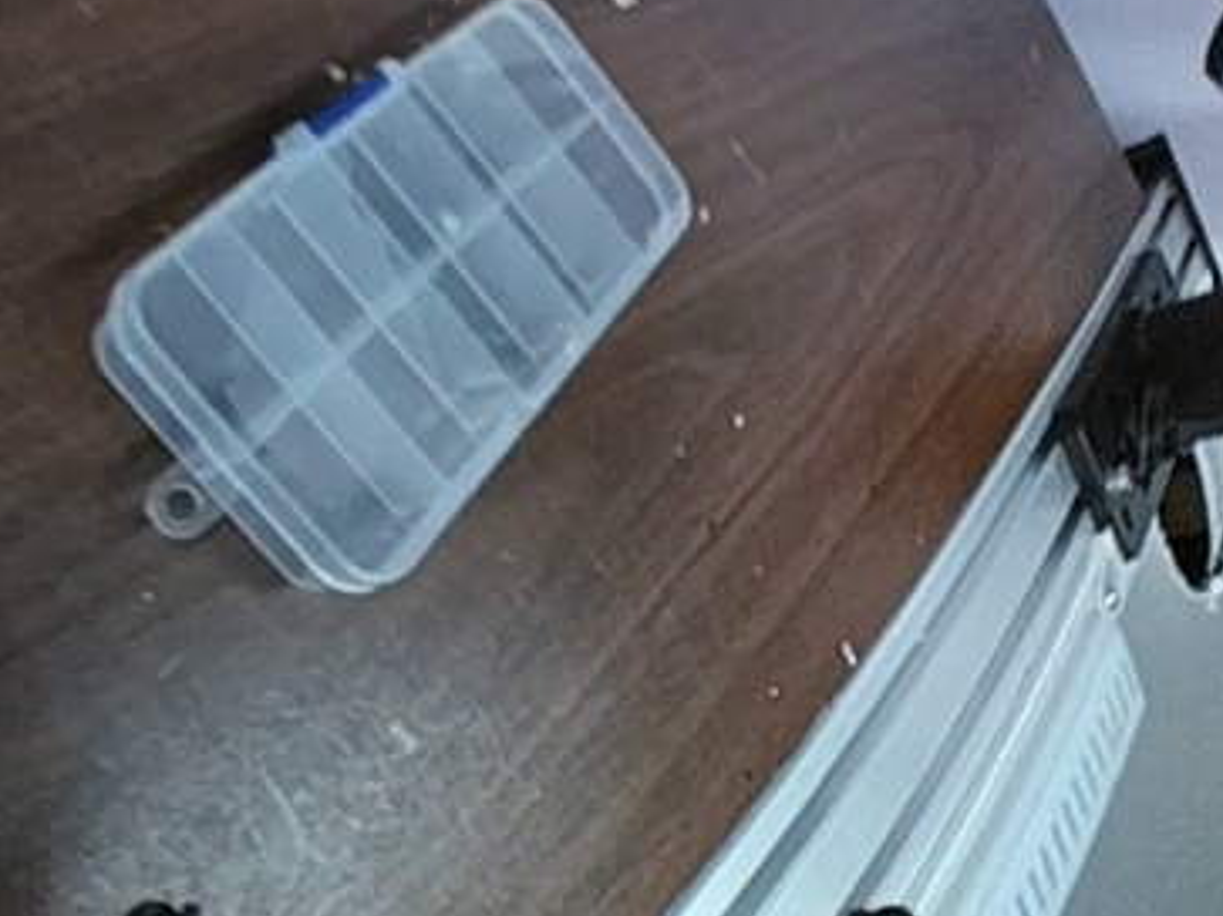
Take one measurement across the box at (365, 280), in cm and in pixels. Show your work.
Physical size: about 6.5 cm
Endpoints: (265, 166), (510, 444)
Size in the image = sqrt((510 - 265)^2 + (444 - 166)^2) = 371 px
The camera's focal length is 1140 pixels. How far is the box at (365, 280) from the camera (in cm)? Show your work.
Depth = focal length * physical size / size in the image = 1140 * 6.5 / 371 = 20.0 cm
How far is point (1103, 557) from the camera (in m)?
0.39
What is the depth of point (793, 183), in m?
0.32
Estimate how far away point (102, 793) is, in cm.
16.0
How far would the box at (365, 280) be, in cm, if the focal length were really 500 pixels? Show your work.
Depth = focal length * physical size / size in the image = 500 * 6.5 / 371 = 8.8 cm
